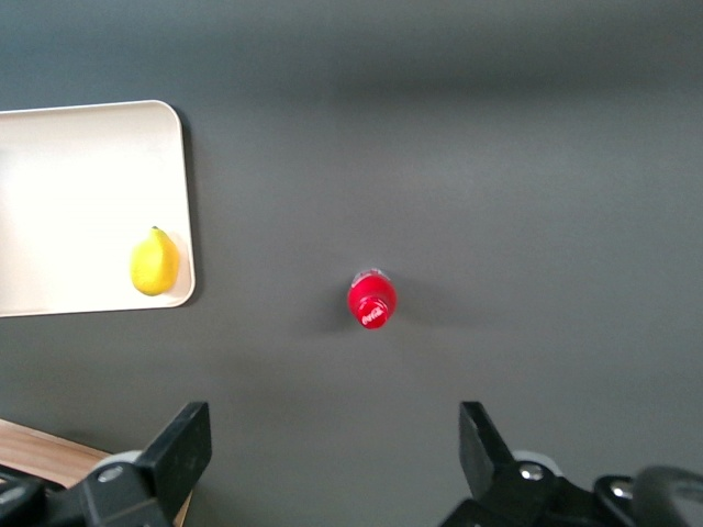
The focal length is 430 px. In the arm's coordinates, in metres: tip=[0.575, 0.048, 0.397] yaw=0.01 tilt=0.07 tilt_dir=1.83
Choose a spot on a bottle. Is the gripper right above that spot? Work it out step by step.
Bottle: at (371, 299)
Where the gripper would land: (353, 295)
Gap right in the image ≈ 0.019 m
Gap up in the image ≈ 0.000 m
Image right, in the arm's axes = (cos(yaw), sin(yaw)) = (cos(0.01), sin(0.01)) = (1.000, 0.010)
Image up, in the arm's axes = (-sin(yaw), cos(yaw)) = (-0.010, 1.000)
Move = gap right × image right + gap up × image up = 0.019 × (1.000, 0.010) + 0.000 × (-0.010, 1.000) = (0.019, 0.000) m
New position = tip + move = (0.575, 0.048) + (0.019, 0.000) = (0.594, 0.048) m
Distance to move = √(0.019² + 0.000²) = 0.019 m
Lined up (within 0.02 m)? 0.019 < 0.02, so yes
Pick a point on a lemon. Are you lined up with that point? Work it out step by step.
Lemon: at (155, 257)
Where the gripper would land: (353, 295)
Gap right in the image ≈ -0.241 m
Gap up in the image ≈ 0.044 m
Image right, in the arm's axes = (cos(yaw), sin(yaw)) = (cos(0.01), sin(0.01)) = (1.000, 0.010)
Image up, in the arm's axes = (-sin(yaw), cos(yaw)) = (-0.010, 1.000)
Move = gap right × image right + gap up × image up = -0.241 × (1.000, 0.010) + 0.044 × (-0.010, 1.000) = (-0.241, 0.042) m
New position = tip + move = (0.575, 0.048) + (-0.241, 0.042) = (0.334, 0.090) m
Distance to move = √((-0.241)² + 0.042²) = 0.245 m
Lined up (within 0.02 m)? 0.245 ≥ 0.02, so no
